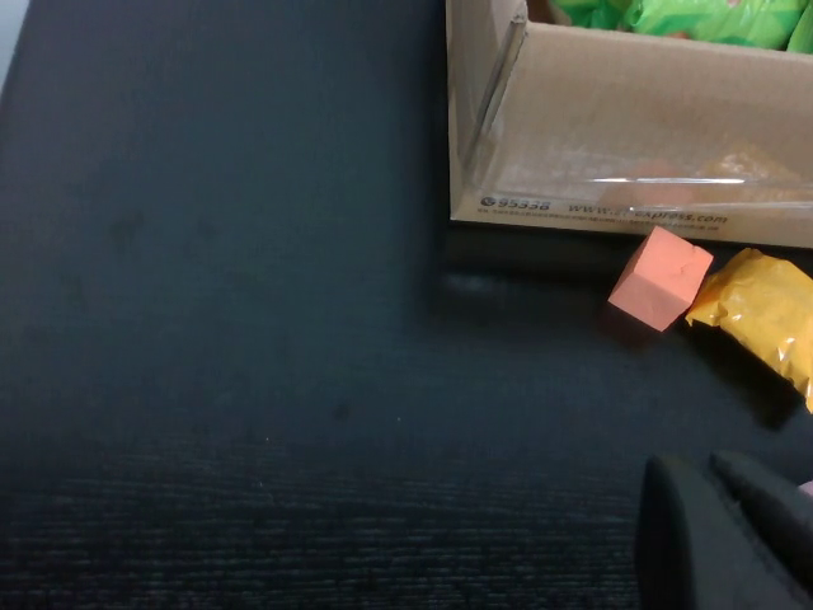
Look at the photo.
### camera frame: the location of the pink cube at [656, 289] relative to the yellow foil packet at [757, 299], as left/right, up/down, forward/back distances?
Left by 2.4 inches; up by 0.2 inches; back by 0.5 inches.

### Estimate the width of the pink cube at [656, 289]: is it above 3 inches? Write 1 for yes and 0 for no.
0

